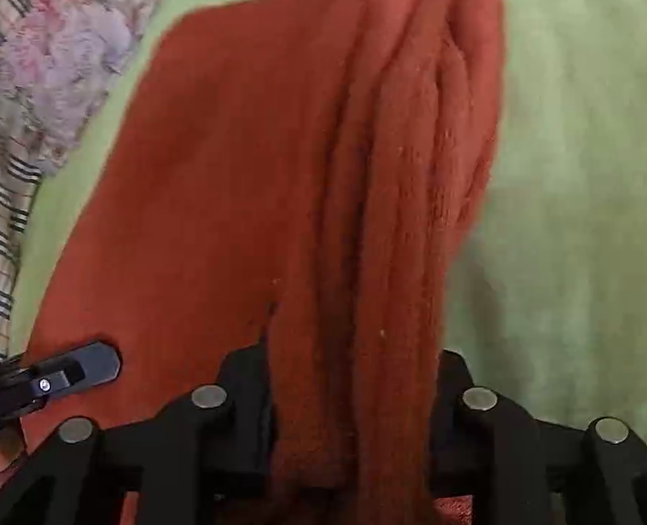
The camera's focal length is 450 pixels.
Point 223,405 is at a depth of 0.080 metres.
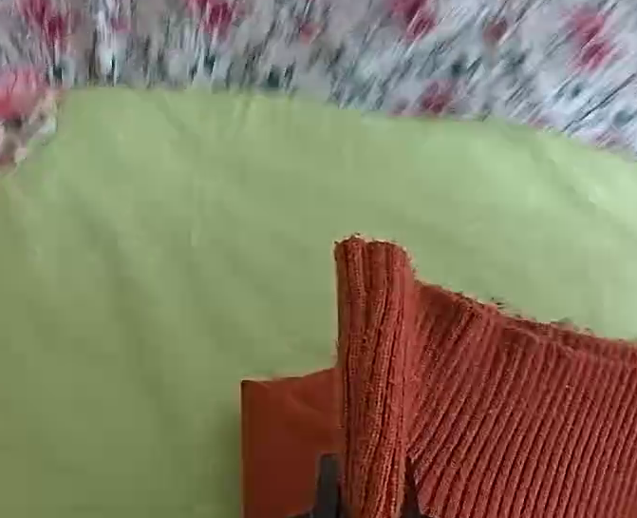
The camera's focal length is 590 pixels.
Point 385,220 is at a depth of 0.383 metres.
